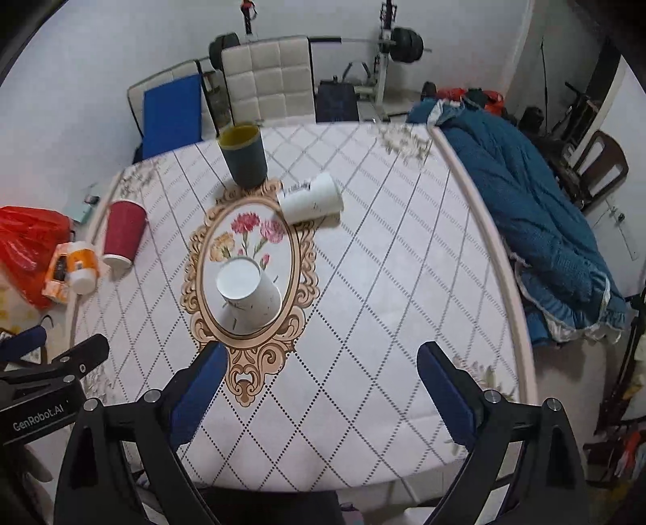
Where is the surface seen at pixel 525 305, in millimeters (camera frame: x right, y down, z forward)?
(942, 142, 858)

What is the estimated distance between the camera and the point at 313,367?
0.32 metres

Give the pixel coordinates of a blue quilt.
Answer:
(537,238)

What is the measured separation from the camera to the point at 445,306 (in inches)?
13.54

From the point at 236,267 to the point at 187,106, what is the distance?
1026mm

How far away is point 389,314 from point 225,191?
0.38 meters

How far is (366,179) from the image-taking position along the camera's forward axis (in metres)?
0.45

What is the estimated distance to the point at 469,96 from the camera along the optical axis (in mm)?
1502

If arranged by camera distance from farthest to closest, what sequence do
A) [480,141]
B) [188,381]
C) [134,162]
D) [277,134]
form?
[480,141] → [134,162] → [277,134] → [188,381]

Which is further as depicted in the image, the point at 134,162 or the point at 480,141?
the point at 480,141

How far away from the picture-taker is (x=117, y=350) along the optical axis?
0.32 meters

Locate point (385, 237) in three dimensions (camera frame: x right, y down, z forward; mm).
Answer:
(106, -61, 394)

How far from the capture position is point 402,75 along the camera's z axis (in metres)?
1.74

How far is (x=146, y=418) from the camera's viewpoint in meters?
0.06

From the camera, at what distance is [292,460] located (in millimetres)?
260

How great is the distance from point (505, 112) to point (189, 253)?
2810 millimetres

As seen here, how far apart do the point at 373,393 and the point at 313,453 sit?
0.12 m

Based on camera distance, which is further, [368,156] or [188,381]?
[368,156]
